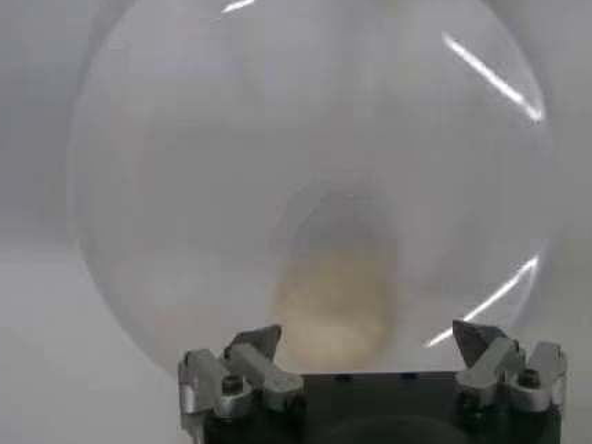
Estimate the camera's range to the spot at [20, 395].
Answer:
30.2 cm.
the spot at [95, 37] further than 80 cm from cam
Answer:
No.
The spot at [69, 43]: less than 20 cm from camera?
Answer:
No.
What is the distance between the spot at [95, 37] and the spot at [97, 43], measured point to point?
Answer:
0.3 cm.
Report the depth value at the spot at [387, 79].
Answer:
29.4 cm.
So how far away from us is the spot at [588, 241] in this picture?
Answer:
29.5 cm.
